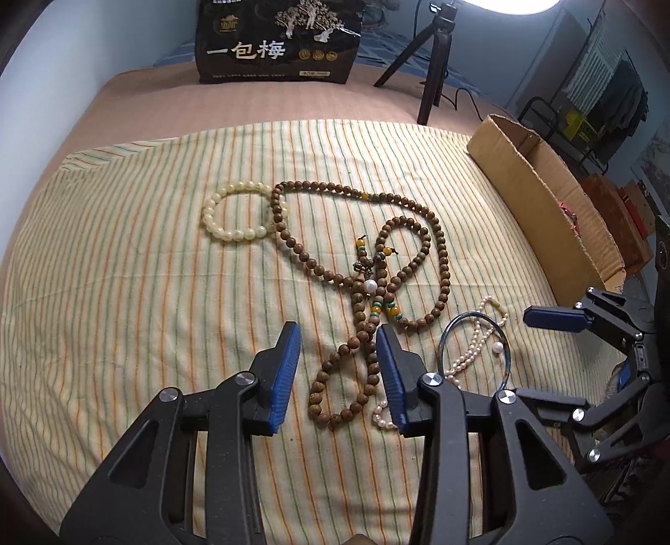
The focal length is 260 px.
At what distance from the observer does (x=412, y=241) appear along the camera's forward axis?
190 millimetres

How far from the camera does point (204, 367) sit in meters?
0.12

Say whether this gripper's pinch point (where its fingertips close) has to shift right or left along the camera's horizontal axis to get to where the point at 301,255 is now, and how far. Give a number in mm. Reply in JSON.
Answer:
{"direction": "left", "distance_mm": 21}

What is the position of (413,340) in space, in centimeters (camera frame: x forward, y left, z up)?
(15.3, -4.9, -4.8)

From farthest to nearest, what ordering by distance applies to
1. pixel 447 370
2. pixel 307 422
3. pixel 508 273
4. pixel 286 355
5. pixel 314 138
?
1. pixel 314 138
2. pixel 508 273
3. pixel 447 370
4. pixel 307 422
5. pixel 286 355

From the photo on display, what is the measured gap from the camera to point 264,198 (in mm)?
183

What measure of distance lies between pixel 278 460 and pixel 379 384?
72 mm

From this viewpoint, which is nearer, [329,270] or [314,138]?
[329,270]

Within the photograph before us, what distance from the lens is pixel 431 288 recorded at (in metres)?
0.17

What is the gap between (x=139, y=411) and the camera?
0.313 ft

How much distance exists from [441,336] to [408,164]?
0.560 feet

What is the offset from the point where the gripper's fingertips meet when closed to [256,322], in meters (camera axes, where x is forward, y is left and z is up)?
(0.009, 0.045, 0.002)

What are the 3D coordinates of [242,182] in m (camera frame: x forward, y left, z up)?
(0.184, 0.072, 0.063)

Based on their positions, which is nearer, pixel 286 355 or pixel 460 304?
pixel 286 355

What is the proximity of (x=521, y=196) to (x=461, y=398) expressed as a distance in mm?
254

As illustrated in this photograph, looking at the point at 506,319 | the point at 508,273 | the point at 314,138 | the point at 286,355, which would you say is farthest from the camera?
the point at 314,138

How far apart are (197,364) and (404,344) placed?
0.12 metres

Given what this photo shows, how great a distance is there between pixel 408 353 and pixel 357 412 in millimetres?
58

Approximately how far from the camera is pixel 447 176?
0.25 m

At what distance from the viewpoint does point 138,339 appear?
0.12 meters

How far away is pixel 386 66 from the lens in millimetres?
481

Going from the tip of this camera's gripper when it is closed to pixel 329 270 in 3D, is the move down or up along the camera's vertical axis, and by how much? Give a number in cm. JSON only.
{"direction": "up", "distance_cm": 3.1}

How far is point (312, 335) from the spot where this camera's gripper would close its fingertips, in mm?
19

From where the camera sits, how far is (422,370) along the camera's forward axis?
3.29 inches

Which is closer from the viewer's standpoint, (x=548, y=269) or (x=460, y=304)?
(x=460, y=304)

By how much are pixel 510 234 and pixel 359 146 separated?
18.3 cm

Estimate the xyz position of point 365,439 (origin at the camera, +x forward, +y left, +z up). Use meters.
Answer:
(0.119, -0.017, -0.098)
